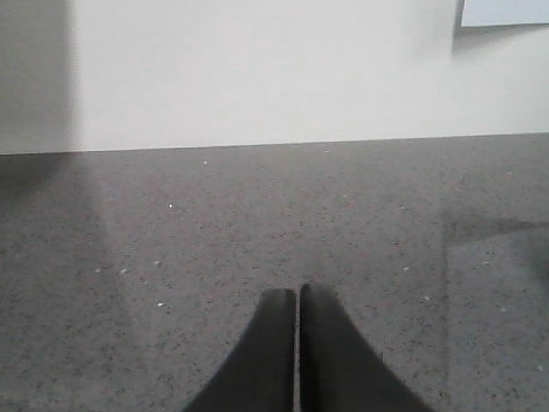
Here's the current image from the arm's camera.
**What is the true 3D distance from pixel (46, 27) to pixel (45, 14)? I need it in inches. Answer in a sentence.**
A string stretched from pixel (46, 27) to pixel (45, 14) would measure 0.5 inches.

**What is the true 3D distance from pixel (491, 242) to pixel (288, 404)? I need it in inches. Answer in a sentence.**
A string stretched from pixel (491, 242) to pixel (288, 404) would measure 14.0 inches.

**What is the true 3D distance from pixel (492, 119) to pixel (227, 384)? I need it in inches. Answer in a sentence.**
A string stretched from pixel (492, 119) to pixel (227, 384) would measure 23.4 inches.

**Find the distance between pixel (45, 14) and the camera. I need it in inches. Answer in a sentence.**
Pixel (45, 14) has a depth from the camera of 22.8 inches.

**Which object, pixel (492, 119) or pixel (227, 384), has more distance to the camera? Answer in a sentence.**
Of pixel (492, 119) and pixel (227, 384), the one sitting further away is pixel (492, 119).

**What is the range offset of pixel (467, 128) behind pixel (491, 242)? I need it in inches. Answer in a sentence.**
The additional distance from the camera to pixel (467, 128), beyond pixel (491, 242), is 8.6 inches.

